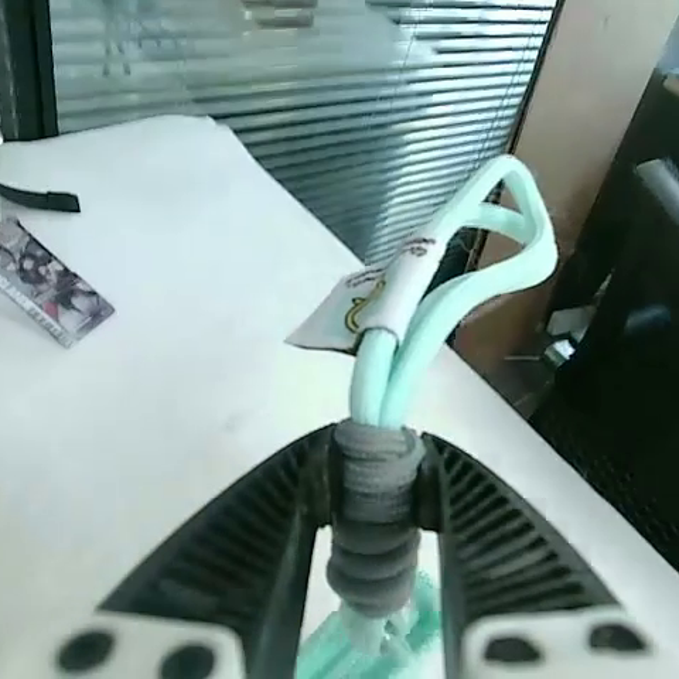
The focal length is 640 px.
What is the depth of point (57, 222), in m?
0.531
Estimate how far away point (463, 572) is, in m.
0.093
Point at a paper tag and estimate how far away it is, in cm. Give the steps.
Position in the image: (379, 296)
Opposite edges: (335, 350), (434, 239)
Size in pixels = √((434 − 335)² + (350 − 239)²) = 149 px
Real size ≈ 3.2 cm
Depth = focal length × real size ÷ size in pixels = 640 × 3.2 ÷ 149 = 13.7 cm
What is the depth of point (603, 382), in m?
0.686
